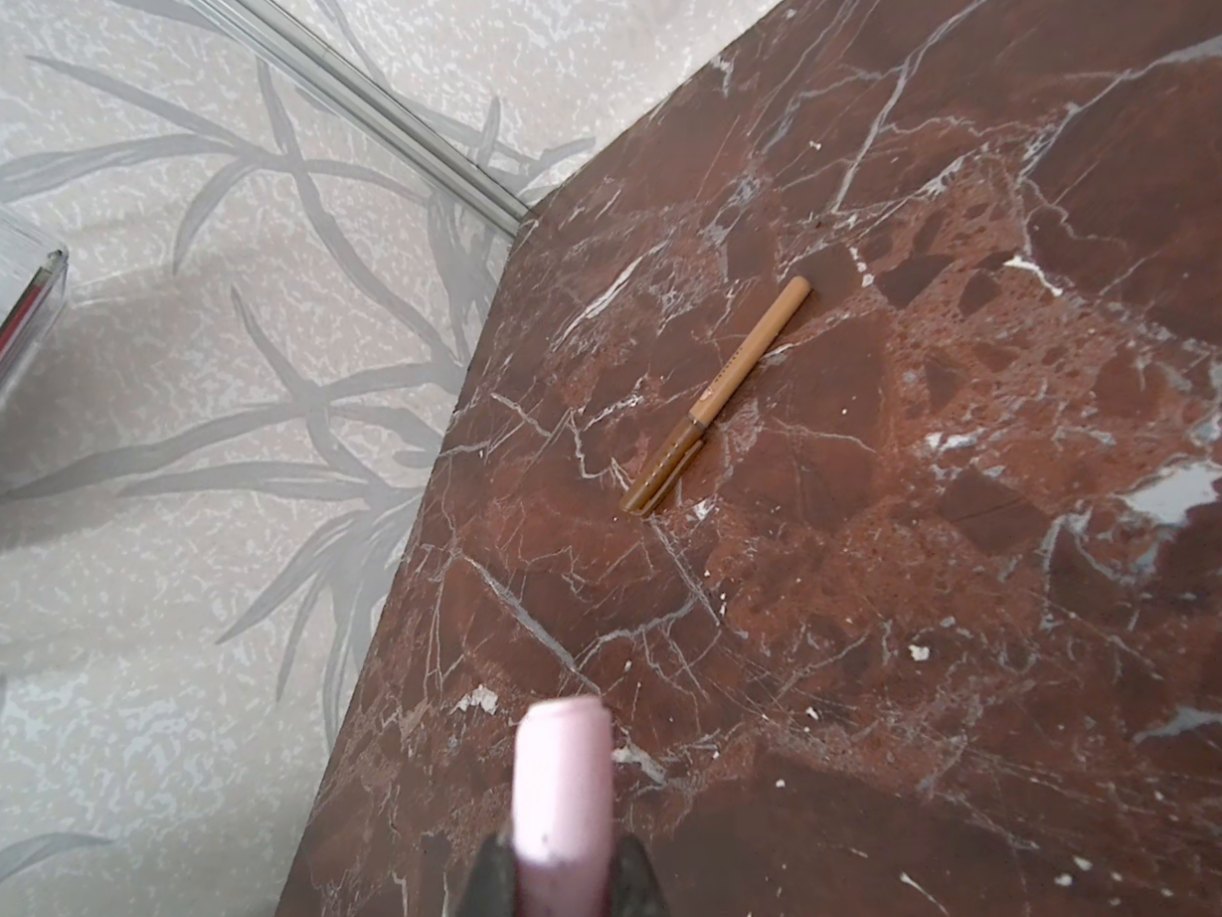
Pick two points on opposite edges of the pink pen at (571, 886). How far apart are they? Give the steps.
Actual size ≈ 1.1 cm
Opposite edges: (517, 886), (607, 886)
Size in the image = 607 - 517 = 90 px
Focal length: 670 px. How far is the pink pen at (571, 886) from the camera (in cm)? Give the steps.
Distance from the camera = focal length × actual size / size in the image = 670 × 1.1 / 90 = 8.2 cm
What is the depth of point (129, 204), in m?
0.586
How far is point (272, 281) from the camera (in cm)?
64.7
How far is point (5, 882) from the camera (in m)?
0.505
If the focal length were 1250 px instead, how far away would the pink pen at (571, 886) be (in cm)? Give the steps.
Distance from the camera = focal length × actual size / size in the image = 1250 × 1.1 / 90 = 15.3 cm
